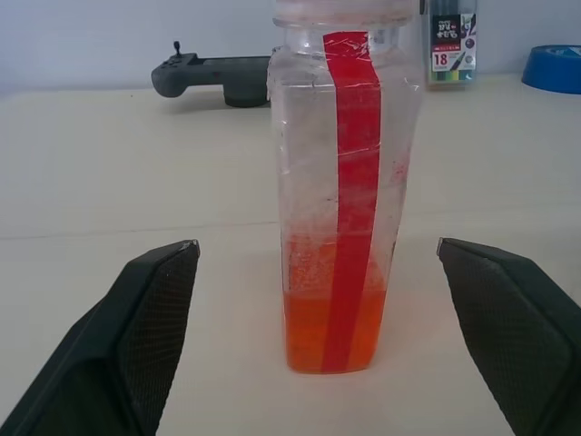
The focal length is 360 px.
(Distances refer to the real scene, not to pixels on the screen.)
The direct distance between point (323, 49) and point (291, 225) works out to 54 mm.
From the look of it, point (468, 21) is 517 mm from the camera.
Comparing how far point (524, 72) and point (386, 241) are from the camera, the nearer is point (386, 241).
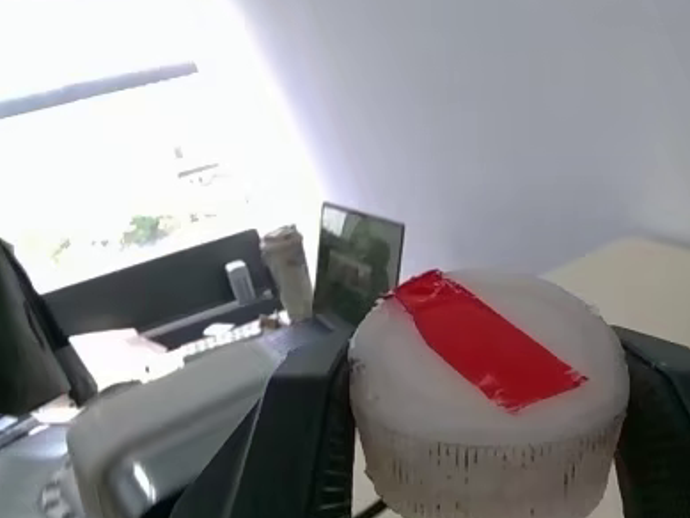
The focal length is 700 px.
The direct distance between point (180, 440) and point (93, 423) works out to 21 mm.
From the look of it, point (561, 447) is 75 mm from the camera.
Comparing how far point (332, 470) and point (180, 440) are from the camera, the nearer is point (332, 470).
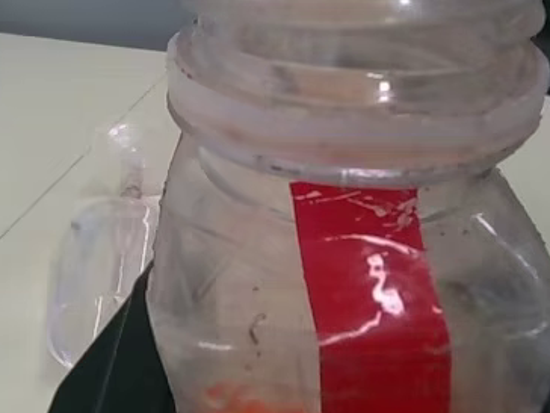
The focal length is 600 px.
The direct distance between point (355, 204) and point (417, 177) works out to 7 mm.
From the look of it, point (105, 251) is 374 mm from the camera.
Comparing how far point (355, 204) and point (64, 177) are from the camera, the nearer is point (355, 204).
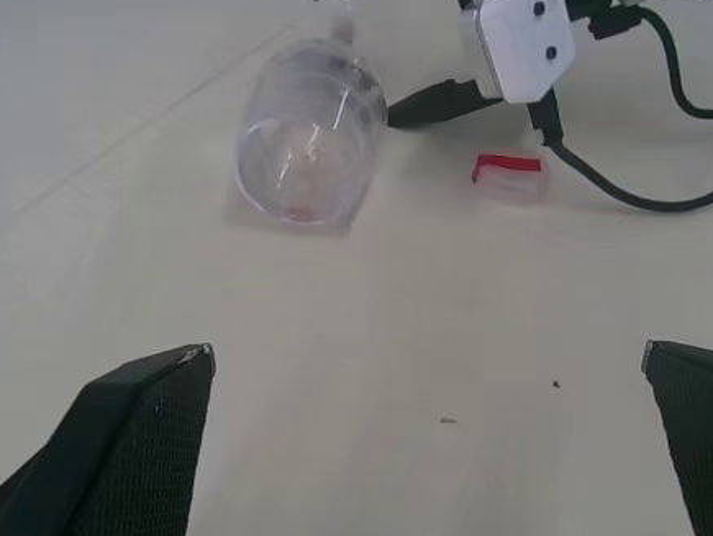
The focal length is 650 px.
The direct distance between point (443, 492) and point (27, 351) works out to 166 mm.
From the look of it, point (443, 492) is 210 mm from the camera.
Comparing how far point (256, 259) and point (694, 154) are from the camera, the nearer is point (256, 259).
